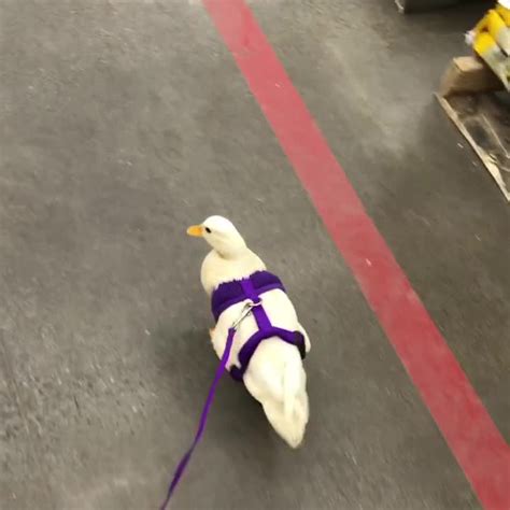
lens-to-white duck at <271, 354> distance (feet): 5.5
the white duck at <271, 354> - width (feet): 0.4
